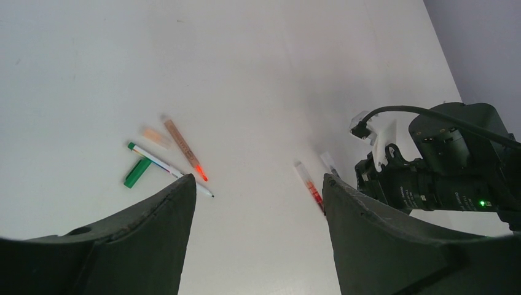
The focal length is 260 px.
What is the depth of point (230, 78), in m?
0.43
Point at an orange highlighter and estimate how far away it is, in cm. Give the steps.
Location: (179, 141)
Opposite edges: (166, 119), (206, 181)
Size in the image = sqrt((206 - 166)^2 + (181 - 119)^2) = 74 px
Real size: about 10.4 cm
Distance from the camera = focal length * real size / size in the image = 260 * 10.4 / 74 = 36.5 cm
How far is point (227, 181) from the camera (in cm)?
38.8
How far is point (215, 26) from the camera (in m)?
0.45
